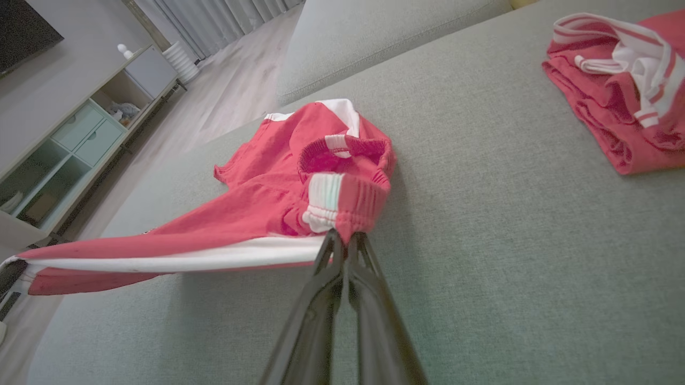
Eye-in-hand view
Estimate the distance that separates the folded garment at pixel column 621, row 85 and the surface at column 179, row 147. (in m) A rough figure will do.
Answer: 2.09
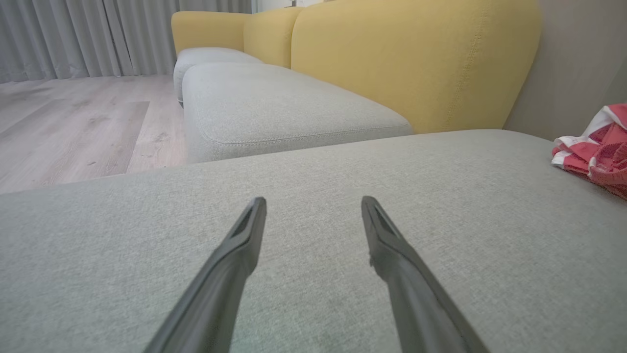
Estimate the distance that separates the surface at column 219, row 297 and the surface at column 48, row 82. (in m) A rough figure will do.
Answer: 3.62
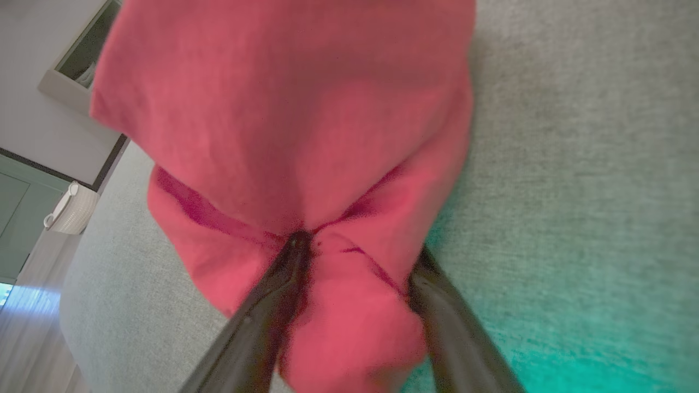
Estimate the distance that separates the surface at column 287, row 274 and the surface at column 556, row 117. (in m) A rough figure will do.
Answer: 0.09
